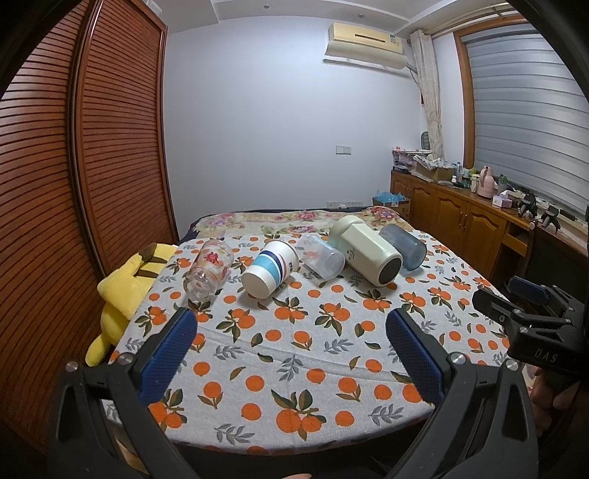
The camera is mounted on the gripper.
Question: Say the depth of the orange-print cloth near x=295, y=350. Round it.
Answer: 26 centimeters

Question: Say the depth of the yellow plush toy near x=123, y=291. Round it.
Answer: 44 centimeters

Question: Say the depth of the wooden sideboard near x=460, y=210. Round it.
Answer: 133 centimeters

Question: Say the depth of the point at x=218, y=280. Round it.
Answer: 34 centimeters

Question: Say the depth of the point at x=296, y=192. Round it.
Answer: 231 centimeters

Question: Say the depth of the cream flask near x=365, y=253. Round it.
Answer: 36 centimeters

